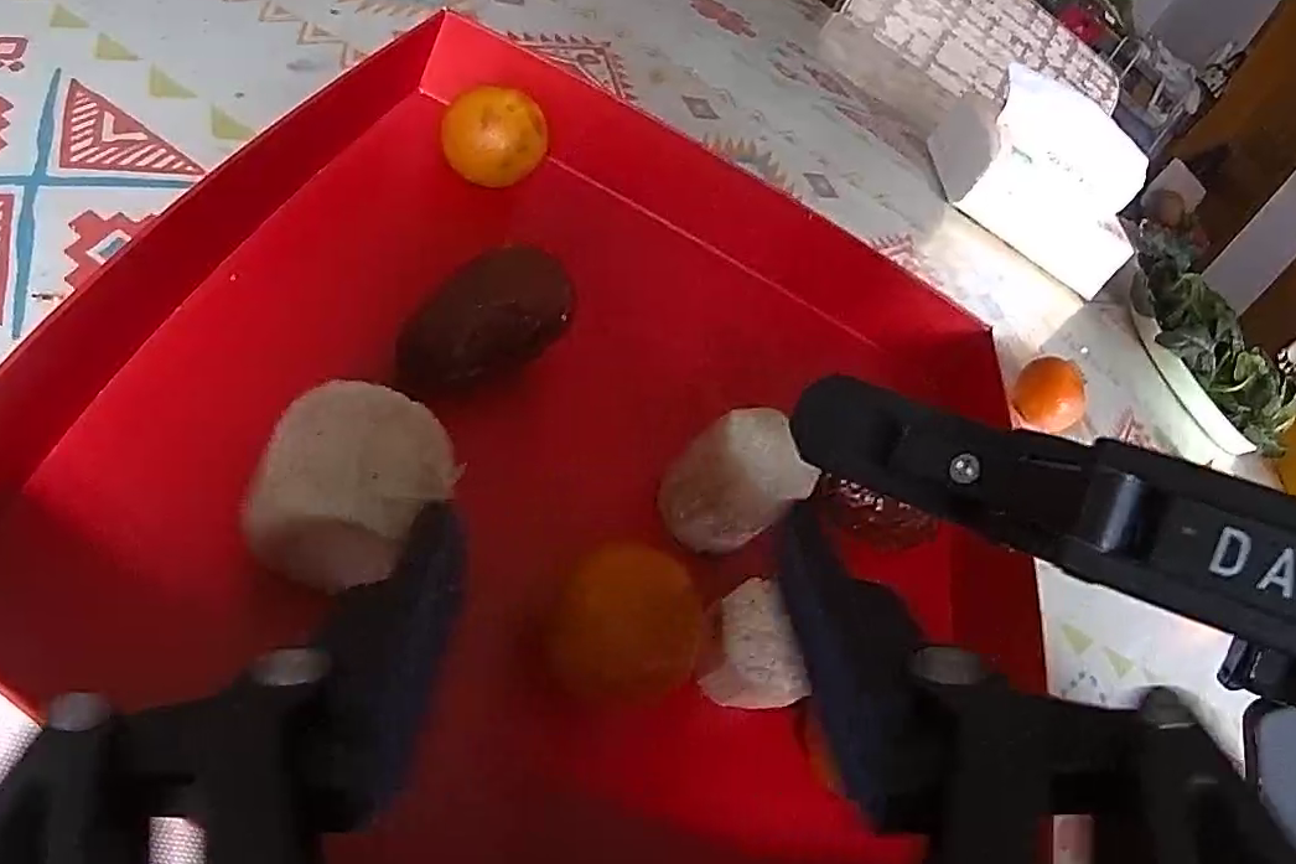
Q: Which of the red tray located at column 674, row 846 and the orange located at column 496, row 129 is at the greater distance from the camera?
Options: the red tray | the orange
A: the orange
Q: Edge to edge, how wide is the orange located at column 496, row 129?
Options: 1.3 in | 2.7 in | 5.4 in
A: 1.3 in
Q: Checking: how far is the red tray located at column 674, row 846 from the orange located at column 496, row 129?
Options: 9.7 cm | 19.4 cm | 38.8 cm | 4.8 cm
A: 19.4 cm
